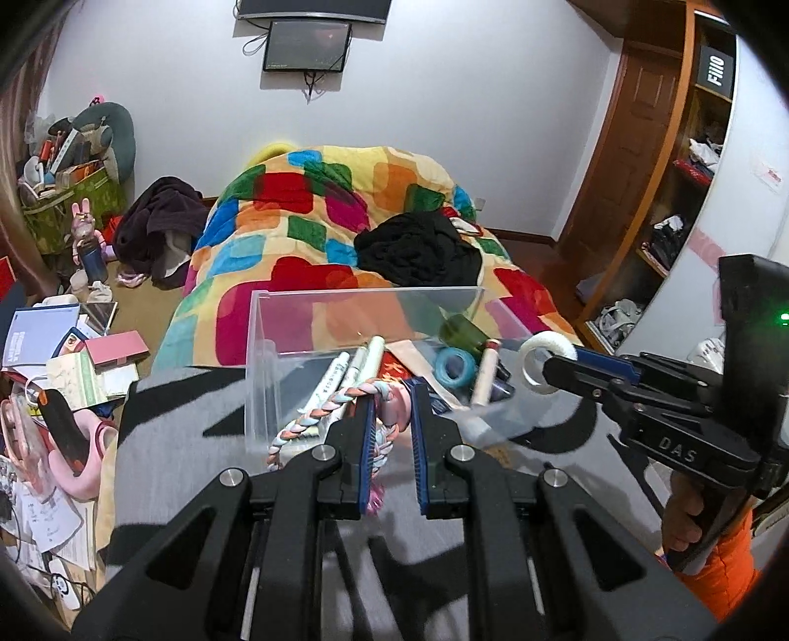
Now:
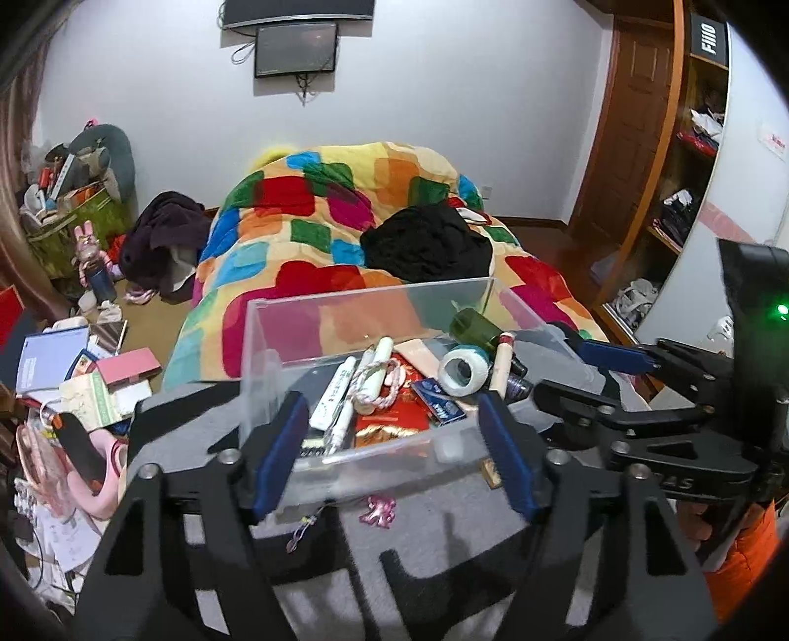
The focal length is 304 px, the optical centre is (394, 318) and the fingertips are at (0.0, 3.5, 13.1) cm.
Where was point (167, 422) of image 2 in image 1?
[162, 404]
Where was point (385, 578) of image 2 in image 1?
[372, 563]
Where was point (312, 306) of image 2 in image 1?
[308, 301]
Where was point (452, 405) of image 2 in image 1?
[440, 402]
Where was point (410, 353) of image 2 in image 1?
[400, 352]
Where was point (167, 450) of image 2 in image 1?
[163, 431]
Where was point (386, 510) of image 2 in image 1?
[375, 497]
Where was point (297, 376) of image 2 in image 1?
[292, 367]
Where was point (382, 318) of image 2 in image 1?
[374, 318]
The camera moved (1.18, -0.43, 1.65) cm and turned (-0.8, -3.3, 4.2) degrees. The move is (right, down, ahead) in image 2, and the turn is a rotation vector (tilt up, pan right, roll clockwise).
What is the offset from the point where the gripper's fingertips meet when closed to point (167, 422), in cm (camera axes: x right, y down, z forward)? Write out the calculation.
In image 1: (162, 404)
Lens distortion: too large to triangulate
Depth ≈ 20.9 cm
Right of the camera ≈ -20.9 cm
Down from the camera ≈ 9.6 cm
Offset = (right, down, depth) - fingertips = (-20.9, 9.6, 20.9) - (0.0, 3.5, 13.1) = (-20.9, 6.1, 7.8) cm
Between the fingers? no
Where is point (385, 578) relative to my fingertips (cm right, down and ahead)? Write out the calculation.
In image 1: (372, 563)
Lens distortion: too large to triangulate
Depth ≈ 14.1 cm
Right of the camera ≈ -0.6 cm
Down from the camera ≈ 16.7 cm
Offset = (right, down, depth) - fingertips = (-0.6, 16.7, 14.1) - (0.0, 3.5, 13.1) = (-0.6, 13.2, 1.0) cm
Between the fingers? no
